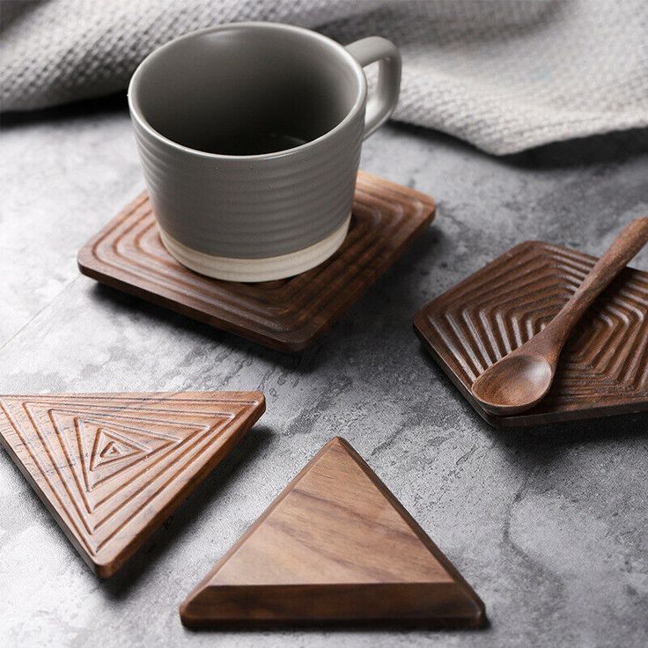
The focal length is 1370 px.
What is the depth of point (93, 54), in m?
0.627
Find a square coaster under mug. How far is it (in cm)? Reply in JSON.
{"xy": [274, 298], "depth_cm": 52.8}
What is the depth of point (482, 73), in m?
0.644
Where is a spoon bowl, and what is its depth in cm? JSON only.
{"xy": [513, 383], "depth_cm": 49.0}
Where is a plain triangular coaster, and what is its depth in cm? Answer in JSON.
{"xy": [334, 559], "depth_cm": 44.4}
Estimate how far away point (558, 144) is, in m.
0.624
